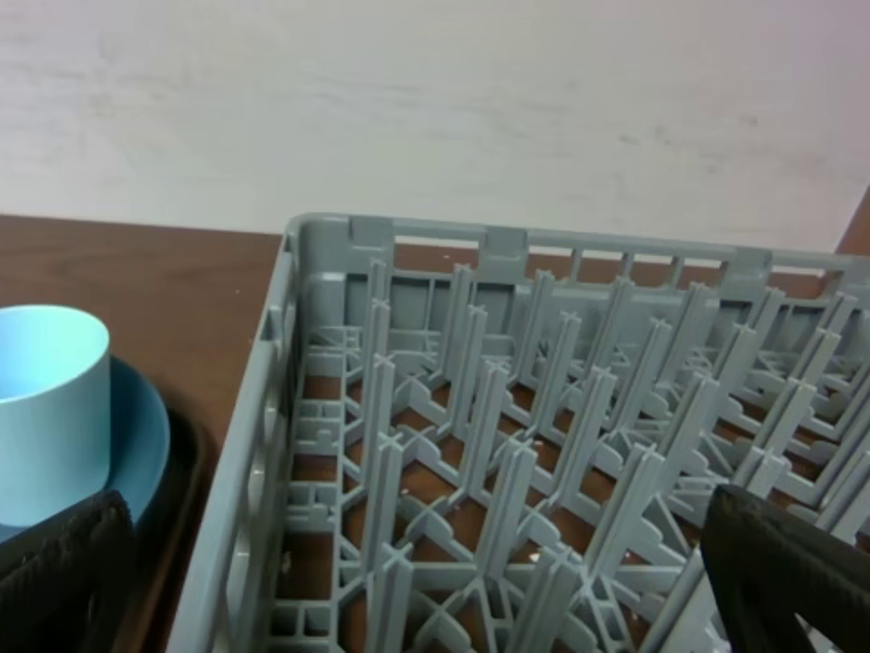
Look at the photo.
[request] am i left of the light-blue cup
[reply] no
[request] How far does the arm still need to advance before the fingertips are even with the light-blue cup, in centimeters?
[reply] About 11.9 cm along the axis.
